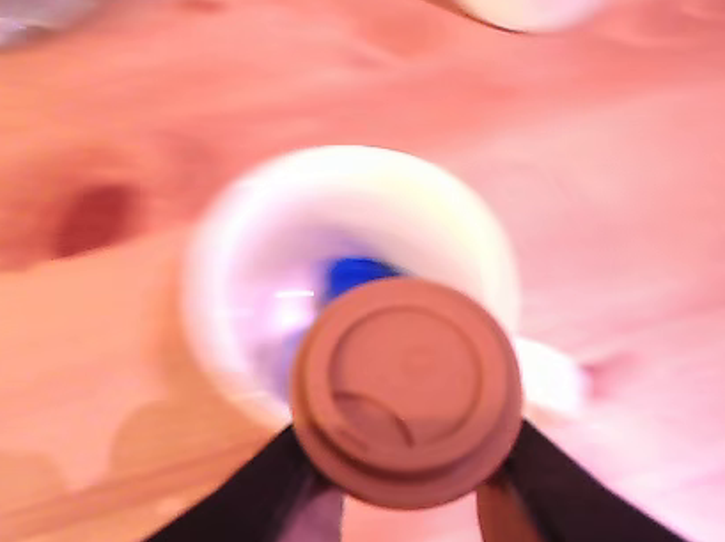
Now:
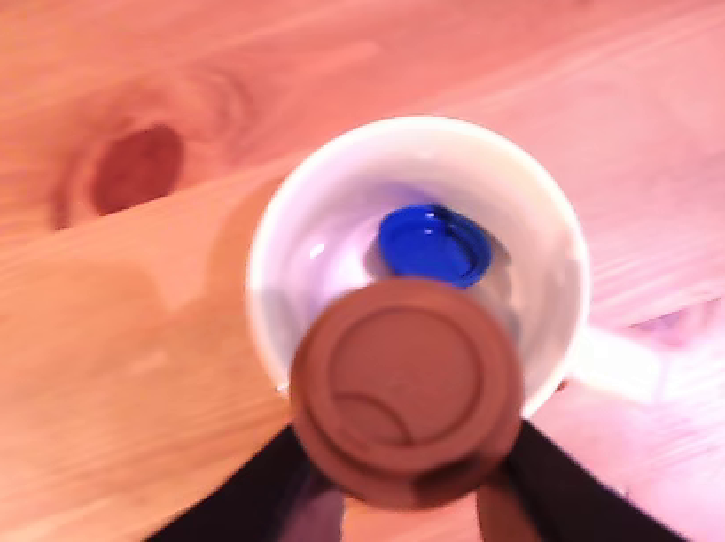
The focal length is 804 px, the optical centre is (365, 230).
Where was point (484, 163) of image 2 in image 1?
[420, 198]
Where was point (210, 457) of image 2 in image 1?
[145, 498]
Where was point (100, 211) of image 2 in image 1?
[57, 257]
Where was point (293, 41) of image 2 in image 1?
[249, 114]
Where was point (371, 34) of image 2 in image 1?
[320, 111]
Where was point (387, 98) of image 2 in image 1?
hidden
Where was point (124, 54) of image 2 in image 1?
[92, 118]
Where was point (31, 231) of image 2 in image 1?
out of view
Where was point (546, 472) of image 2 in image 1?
on the gripper
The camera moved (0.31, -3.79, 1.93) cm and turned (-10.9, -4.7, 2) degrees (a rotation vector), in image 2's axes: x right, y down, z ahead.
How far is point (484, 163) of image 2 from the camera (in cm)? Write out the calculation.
Same point in image 1: (420, 198)
Lens distortion: small
Corrected for the turn = (420, 198) rotated by (10.9, 4.7, -2) degrees = (485, 37)
Parallax in y = 37 - 163 = -126 px
Pixels from centre = 37 - 230 = -193 px
Depth = (focal length * move down - pixels from centre * move ahead) / parallax = (804 * (-3.79) - (-193) * 1.93) / (-126) = (-3047.16 - (-372.49)) / (-126) = -2674.67 / (-126) = 21.2 cm
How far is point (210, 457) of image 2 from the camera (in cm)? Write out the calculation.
Same point in image 1: (145, 498)
Lens distortion: small
Corrected for the turn = (145, 498) rotated by (10.9, 4.7, -2) degrees = (229, 339)
Parallax in y = 339 - 457 = -118 px
Pixels from centre = 339 - 230 = 109 px
Depth = (focal length * move down - pixels from centre * move ahead) / parallax = (804 * (-3.79) - 109 * 1.93) / (-118) = (-3047.16 - 210.37) / (-118) = -3257.53 / (-118) = 27.6 cm
